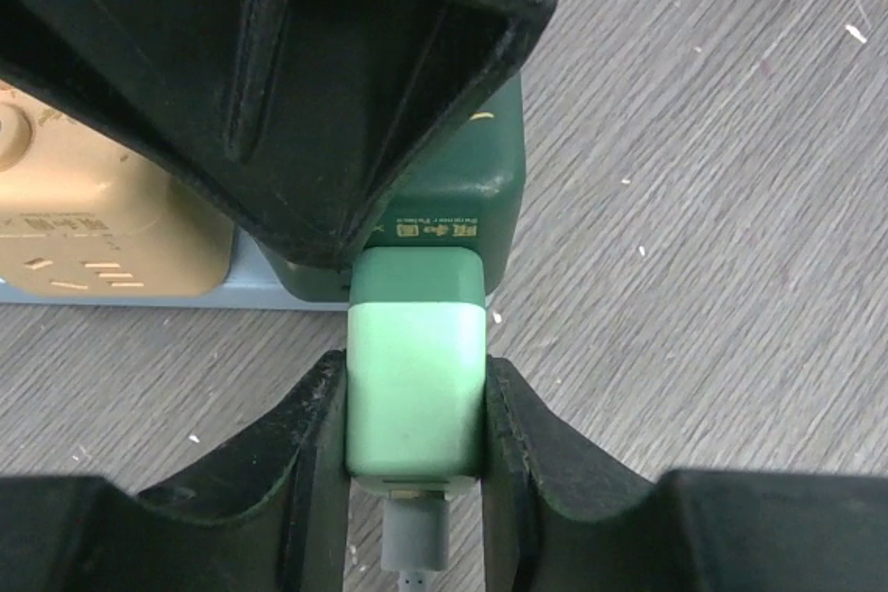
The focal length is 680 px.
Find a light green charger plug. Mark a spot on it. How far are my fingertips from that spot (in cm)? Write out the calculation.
Where the fingertips would meet: at (412, 373), depth ≈ 14.9 cm
Light green charger plug: at (417, 350), depth ≈ 12.6 cm
Forward = object depth - fingertip depth = 12.6 - 14.9 = -2.3 cm
Right of the fingertips ≈ 0.1 cm
Down from the fingertips ≈ -0.7 cm
Distance = sqrt(forward^2 + right^2 + down^2) = sqrt((-2.3)^2 + 0.1^2 + (-0.7)^2) = 2.4 cm
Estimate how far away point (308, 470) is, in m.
0.087
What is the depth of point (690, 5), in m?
0.232
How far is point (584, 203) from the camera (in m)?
0.212
